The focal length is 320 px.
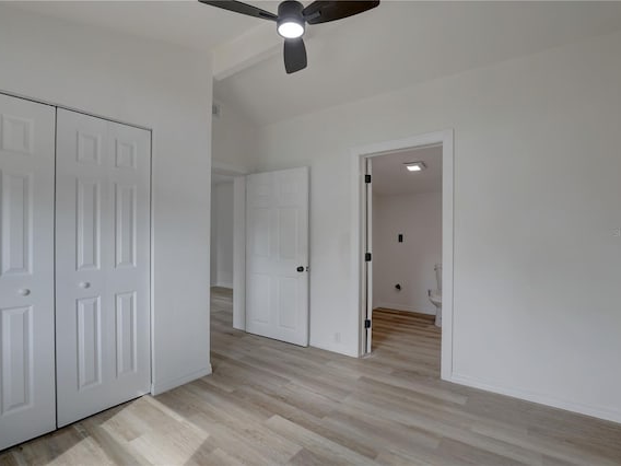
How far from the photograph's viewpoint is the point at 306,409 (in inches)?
91.0

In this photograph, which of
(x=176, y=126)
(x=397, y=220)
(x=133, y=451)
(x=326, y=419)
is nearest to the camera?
(x=133, y=451)

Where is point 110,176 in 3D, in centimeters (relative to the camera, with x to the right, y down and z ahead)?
(-143, -40, 225)

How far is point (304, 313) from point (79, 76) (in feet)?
9.35

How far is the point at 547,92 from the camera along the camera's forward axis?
95.2 inches

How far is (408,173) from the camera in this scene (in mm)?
4571

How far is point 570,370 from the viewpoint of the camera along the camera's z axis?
233 cm

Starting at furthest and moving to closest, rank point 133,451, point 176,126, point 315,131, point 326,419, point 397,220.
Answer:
point 397,220, point 315,131, point 176,126, point 326,419, point 133,451

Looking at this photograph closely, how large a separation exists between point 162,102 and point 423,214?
4.09 m

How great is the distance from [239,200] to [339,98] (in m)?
1.75

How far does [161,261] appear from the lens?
251 cm

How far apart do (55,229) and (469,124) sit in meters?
3.17

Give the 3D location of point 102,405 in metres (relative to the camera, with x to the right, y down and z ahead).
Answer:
(-1.47, 1.22, 2.22)

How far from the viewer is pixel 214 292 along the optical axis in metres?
6.64

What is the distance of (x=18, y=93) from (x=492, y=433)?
3583mm

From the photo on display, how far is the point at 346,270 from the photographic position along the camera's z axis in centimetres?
337

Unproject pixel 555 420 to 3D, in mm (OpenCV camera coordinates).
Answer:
(1662, 1271, 2210)

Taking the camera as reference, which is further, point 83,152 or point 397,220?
point 397,220

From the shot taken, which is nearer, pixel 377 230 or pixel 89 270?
pixel 89 270

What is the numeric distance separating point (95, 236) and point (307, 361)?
2.16 meters

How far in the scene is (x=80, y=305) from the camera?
2.12m

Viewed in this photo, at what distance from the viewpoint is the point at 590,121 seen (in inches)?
89.7

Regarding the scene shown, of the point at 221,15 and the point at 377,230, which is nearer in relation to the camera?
the point at 221,15
